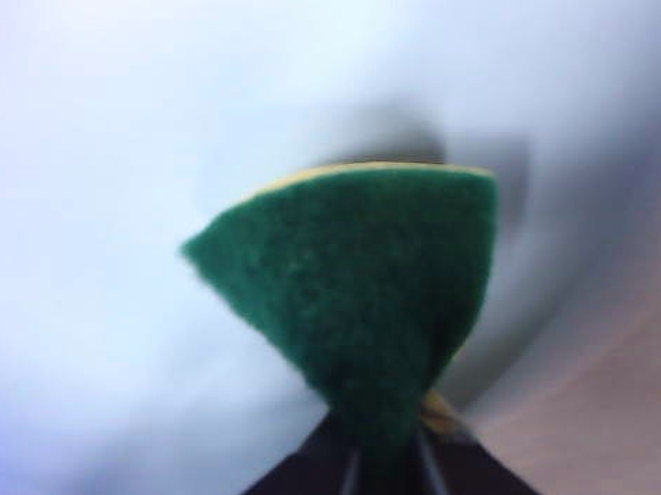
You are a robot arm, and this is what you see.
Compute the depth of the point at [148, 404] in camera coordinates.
20.5 cm.
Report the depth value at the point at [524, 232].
21.9 cm.
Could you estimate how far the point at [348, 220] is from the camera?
12.6 cm.
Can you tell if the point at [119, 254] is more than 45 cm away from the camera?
No.
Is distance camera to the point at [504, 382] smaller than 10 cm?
No.
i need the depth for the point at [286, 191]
13.7 cm.
